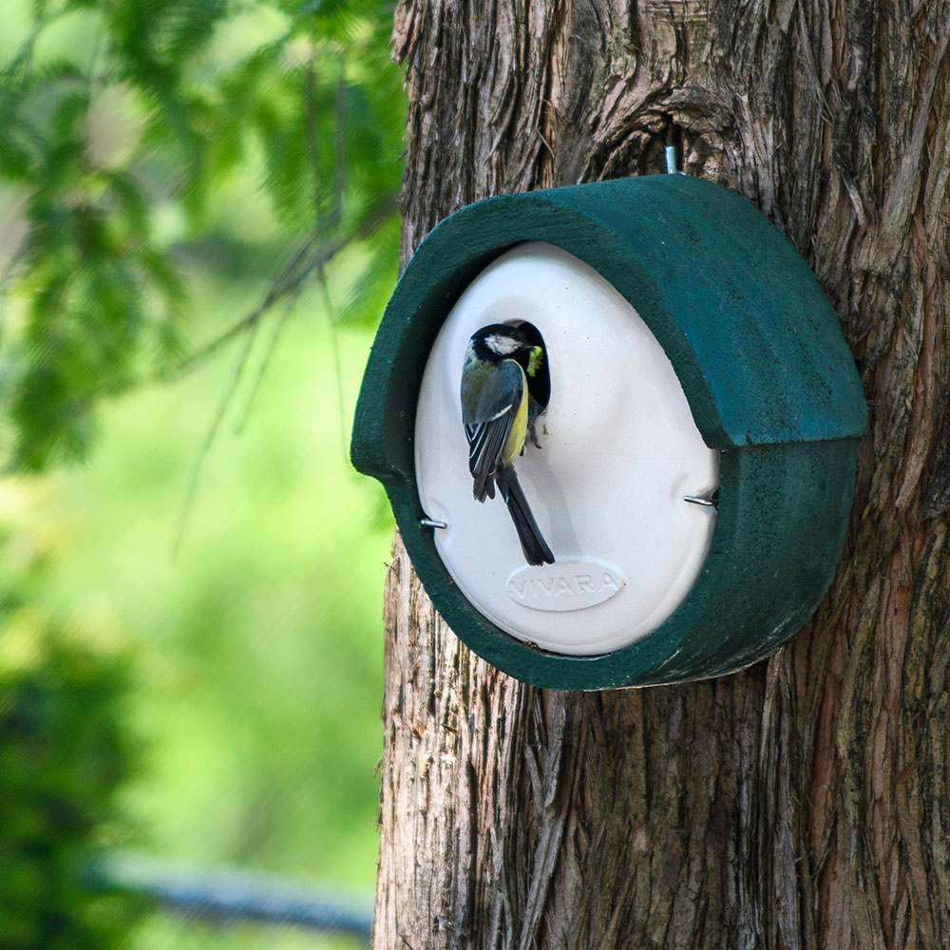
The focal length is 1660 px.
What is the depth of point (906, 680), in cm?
93.8
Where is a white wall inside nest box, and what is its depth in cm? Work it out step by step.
Pixel: (575, 465)
Edges: (532, 242), (603, 653)
Size in the image = √((603 - 532)² + (653 - 242)²) = 417 px
Physical size ≈ 22.4 cm
Distance from the camera = focal length · physical size / size in the image = 1660 · 22.4 / 417 = 89.2 cm
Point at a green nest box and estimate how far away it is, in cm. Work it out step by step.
Pixel: (621, 429)
Edges: (553, 190), (690, 676)
Size in the image = √((690 - 553)² + (676 - 190)²) = 505 px
Physical size ≈ 27.1 cm
Distance from the camera = focal length · physical size / size in the image = 1660 · 27.1 / 505 = 89.1 cm
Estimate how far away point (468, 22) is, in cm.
106.6
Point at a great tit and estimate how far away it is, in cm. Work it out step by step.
Pixel: (502, 422)
Edges: (490, 325), (528, 562)
Size in the image = √((528 - 490)² + (562 - 325)²) = 240 px
Physical size ≈ 12.7 cm
Distance from the camera = focal length · physical size / size in the image = 1660 · 12.7 / 240 = 87.8 cm
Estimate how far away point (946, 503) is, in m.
0.925
